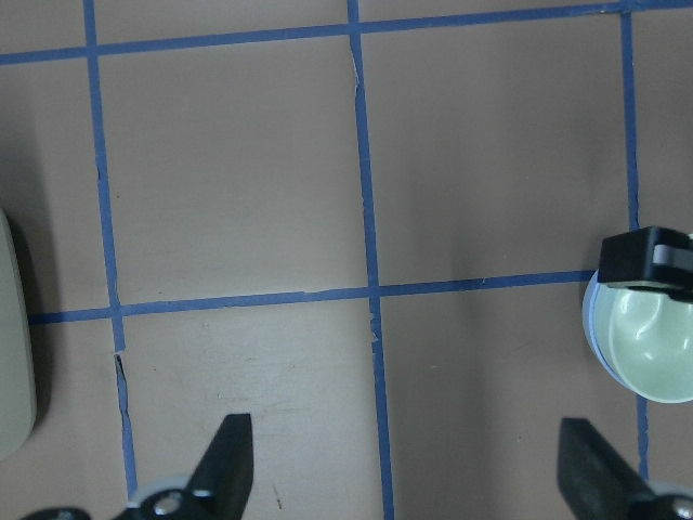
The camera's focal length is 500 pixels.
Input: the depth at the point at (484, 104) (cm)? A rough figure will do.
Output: about 45 centimeters
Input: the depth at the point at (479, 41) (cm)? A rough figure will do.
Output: about 45 centimeters
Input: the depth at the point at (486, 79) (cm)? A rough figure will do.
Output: about 45 centimeters
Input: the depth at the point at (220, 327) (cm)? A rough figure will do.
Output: about 47 centimeters
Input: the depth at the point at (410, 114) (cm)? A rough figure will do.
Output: about 46 centimeters
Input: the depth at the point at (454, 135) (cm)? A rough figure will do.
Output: about 46 centimeters
